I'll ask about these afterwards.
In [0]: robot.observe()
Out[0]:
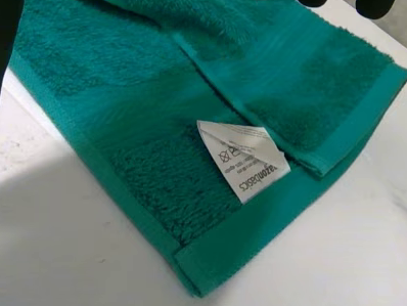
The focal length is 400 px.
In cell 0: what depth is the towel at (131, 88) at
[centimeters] 20.7 centimeters
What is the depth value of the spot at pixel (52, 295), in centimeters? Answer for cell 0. 12.8 centimeters
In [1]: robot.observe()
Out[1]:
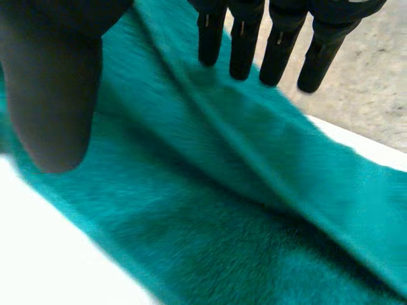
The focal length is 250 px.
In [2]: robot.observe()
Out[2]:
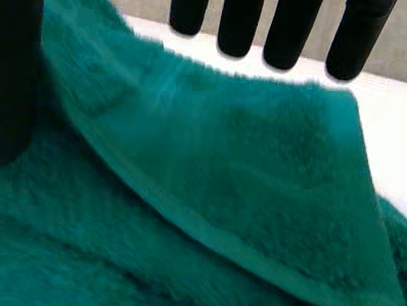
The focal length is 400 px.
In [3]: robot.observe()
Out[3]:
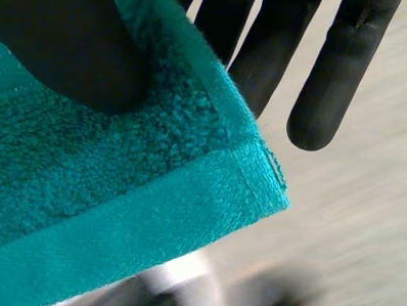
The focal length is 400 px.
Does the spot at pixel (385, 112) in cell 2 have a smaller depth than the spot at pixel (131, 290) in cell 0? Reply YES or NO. NO
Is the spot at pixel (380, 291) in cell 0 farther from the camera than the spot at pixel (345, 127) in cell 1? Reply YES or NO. NO
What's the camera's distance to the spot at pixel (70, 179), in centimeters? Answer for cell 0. 15.9 centimeters
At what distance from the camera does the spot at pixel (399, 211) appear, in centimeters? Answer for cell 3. 54.5 centimeters
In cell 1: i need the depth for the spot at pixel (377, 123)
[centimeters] 51.5 centimeters
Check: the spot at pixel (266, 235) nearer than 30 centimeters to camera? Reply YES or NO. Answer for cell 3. NO
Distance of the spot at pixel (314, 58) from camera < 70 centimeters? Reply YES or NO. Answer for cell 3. YES
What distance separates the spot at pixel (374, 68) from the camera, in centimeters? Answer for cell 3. 51.1 centimeters
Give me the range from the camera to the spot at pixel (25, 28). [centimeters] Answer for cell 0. 20.1 centimeters
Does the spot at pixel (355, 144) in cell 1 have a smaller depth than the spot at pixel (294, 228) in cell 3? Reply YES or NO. YES
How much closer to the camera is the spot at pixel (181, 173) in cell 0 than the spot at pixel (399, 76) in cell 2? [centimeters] 35.4 centimeters
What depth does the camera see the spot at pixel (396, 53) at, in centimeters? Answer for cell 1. 47.1 centimeters
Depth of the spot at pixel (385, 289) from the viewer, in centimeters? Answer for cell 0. 20.5 centimeters
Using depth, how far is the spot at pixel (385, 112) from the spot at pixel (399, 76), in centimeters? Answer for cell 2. 19.9 centimeters
